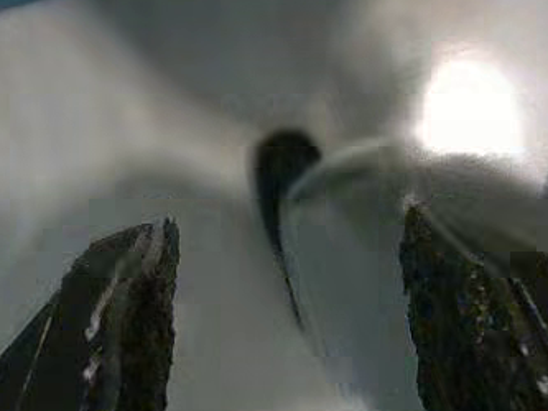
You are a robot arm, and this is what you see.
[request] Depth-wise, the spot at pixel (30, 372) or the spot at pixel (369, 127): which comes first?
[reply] the spot at pixel (30, 372)
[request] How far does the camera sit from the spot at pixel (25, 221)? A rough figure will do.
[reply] 0.60m
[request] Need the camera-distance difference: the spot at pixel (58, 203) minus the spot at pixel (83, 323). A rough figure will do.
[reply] 0.52m
